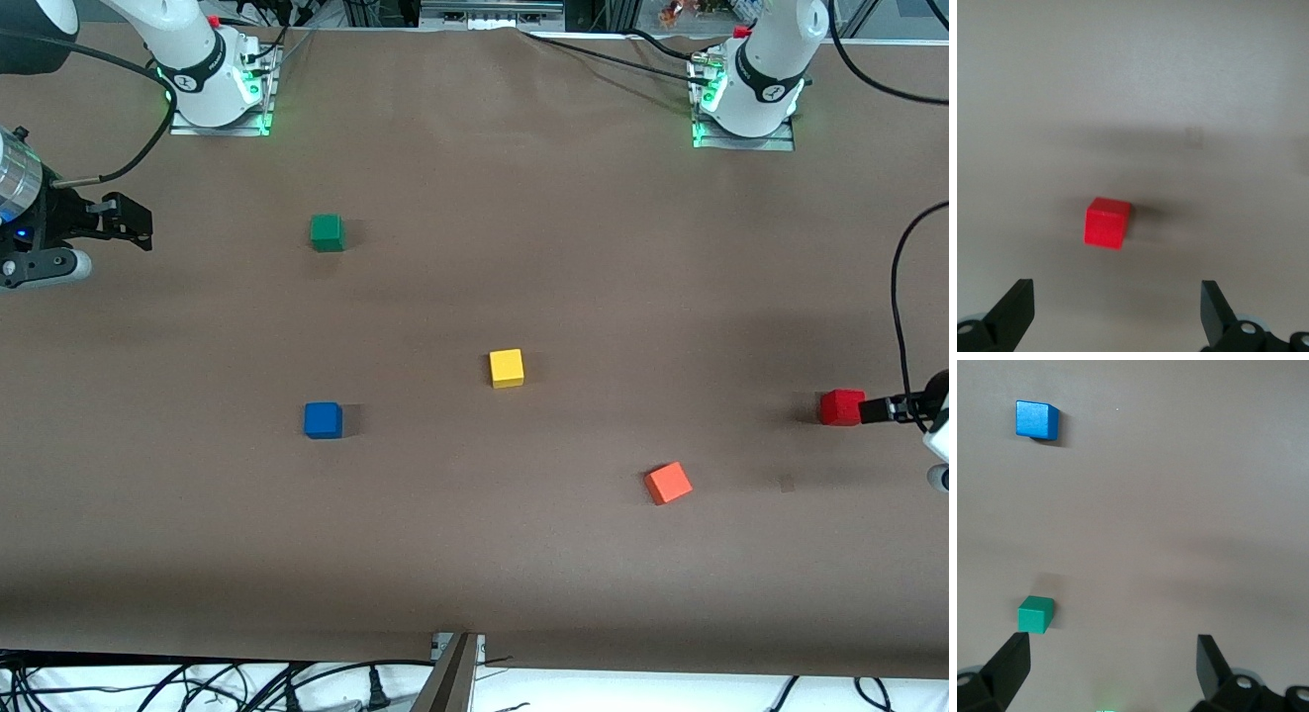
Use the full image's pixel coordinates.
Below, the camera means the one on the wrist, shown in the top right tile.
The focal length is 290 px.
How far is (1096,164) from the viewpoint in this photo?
0.39 m

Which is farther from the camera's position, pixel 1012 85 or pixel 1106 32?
pixel 1012 85

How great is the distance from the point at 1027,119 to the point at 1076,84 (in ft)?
0.27

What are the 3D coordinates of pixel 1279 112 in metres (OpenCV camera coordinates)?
(0.176, -0.076, 0.339)

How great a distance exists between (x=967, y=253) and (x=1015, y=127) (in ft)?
0.75

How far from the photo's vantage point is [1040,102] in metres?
0.37

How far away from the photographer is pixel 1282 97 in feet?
1.10

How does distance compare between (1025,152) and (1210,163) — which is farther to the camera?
(1025,152)

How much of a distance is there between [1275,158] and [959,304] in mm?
551

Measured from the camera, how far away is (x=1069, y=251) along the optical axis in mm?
428

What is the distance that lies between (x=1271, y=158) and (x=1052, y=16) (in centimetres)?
32.0

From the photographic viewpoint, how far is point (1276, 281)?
0.40 m

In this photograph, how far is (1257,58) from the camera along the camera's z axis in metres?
0.33

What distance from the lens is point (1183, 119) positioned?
35.6cm

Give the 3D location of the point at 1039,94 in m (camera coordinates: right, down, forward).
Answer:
(-0.122, -0.105, 0.371)

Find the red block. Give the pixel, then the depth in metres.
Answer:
[1108, 223], 0.353 metres

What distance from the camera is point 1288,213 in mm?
370

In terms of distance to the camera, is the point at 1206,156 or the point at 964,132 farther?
the point at 964,132
